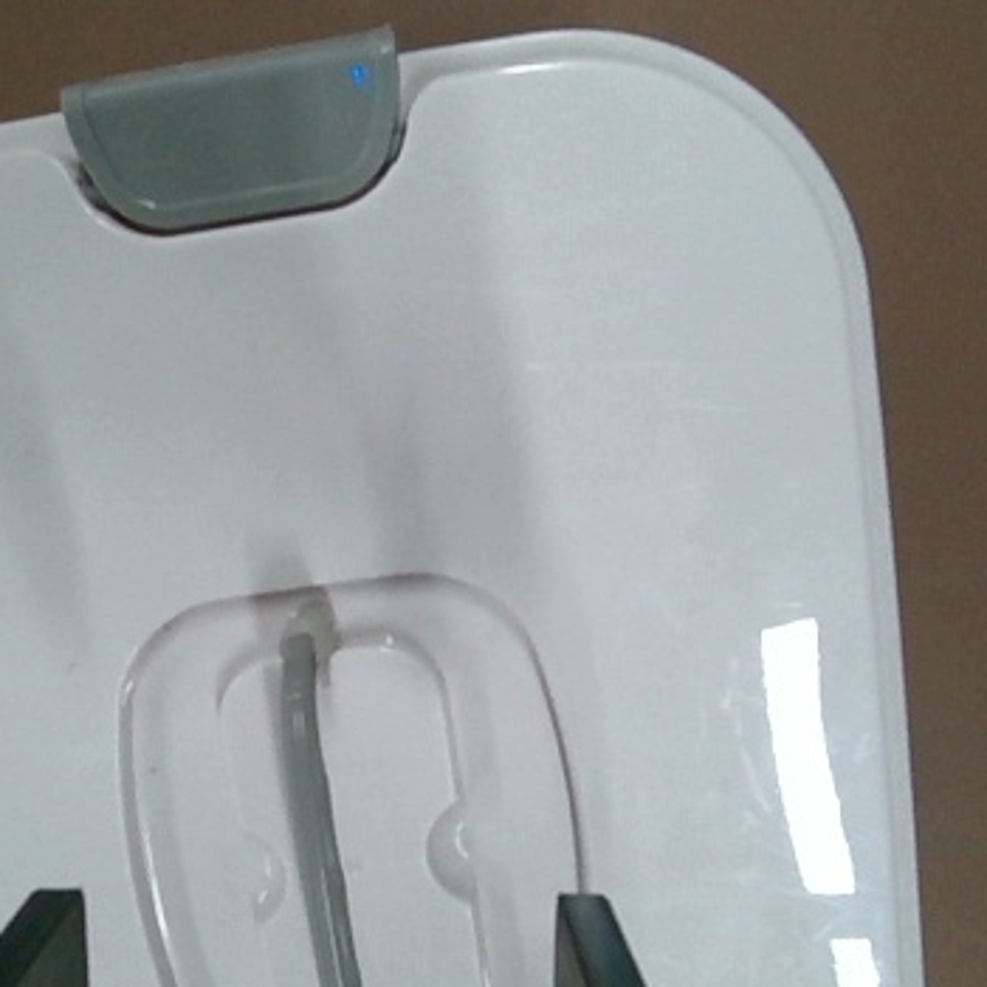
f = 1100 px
Looking at this picture, how long is the grey clip located at <294, 128> in metres? Leave out the unit.
Answer: 0.060
How far into the scene is the lid located at <325, 585>, counting from the camera in metres? Leave out the unit.
Answer: 0.226
What would you say the width of the grey clip located at <294, 128> is in metres? Leave out the unit.
Answer: 0.029
What is the direct line distance between the lid located at <325, 585> and the grey clip located at <294, 128> in metres? Leave out the unit.
Answer: 0.089
